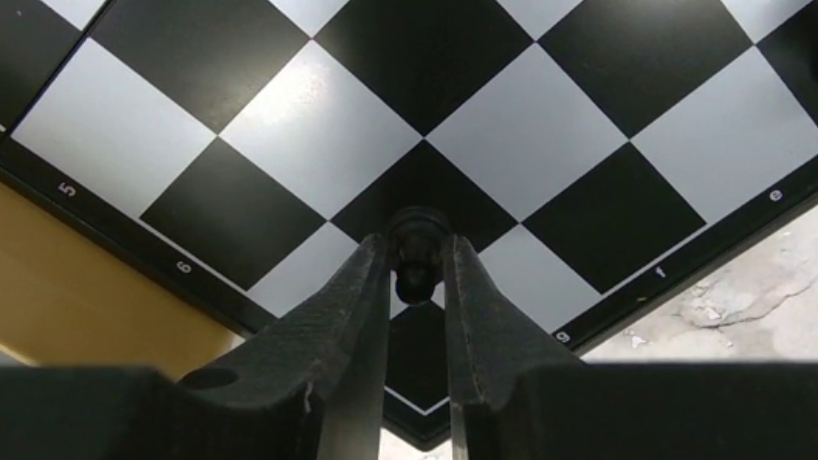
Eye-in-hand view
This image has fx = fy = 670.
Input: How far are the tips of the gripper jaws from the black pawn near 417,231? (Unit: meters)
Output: Straight-line range from the fingertips to the black pawn near 417,231: 0.004 meters.
